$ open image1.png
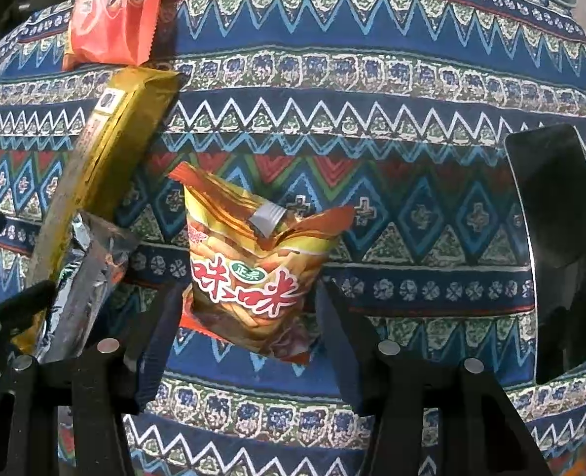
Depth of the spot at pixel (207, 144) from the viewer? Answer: approximately 17.1 cm
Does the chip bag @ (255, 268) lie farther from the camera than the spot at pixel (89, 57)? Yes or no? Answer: no
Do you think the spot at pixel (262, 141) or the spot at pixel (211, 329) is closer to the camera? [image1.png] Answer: the spot at pixel (211, 329)
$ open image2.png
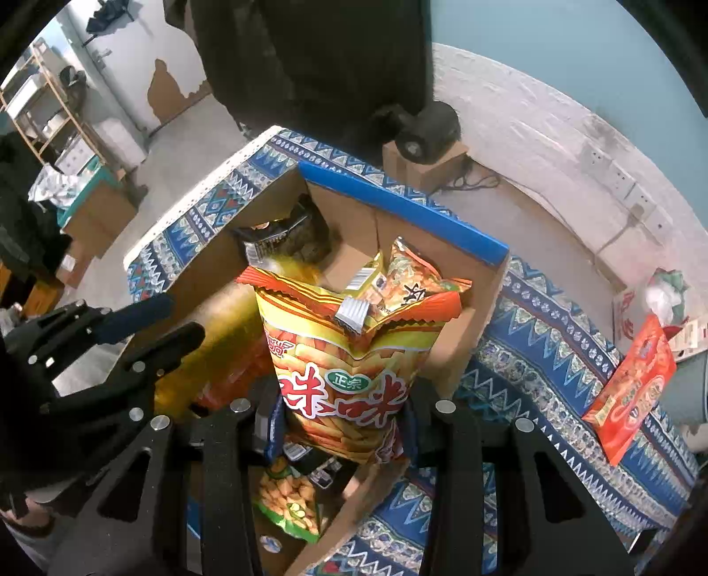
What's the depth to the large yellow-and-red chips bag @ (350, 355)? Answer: approximately 7.5 cm
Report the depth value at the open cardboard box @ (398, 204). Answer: approximately 21.8 cm
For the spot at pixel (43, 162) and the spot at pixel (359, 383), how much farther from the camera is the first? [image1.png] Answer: approximately 9.8 cm
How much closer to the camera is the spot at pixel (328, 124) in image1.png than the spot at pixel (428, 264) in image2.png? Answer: 7.1 cm
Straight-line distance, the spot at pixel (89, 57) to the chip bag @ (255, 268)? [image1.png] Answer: approximately 20.5 cm
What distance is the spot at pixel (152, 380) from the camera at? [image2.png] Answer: approximately 10.1 cm
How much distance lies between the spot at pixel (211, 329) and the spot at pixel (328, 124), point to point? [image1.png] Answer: approximately 12.5 cm
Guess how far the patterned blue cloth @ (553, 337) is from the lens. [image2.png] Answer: approximately 21.5 cm
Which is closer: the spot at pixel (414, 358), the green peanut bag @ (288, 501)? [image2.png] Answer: the spot at pixel (414, 358)
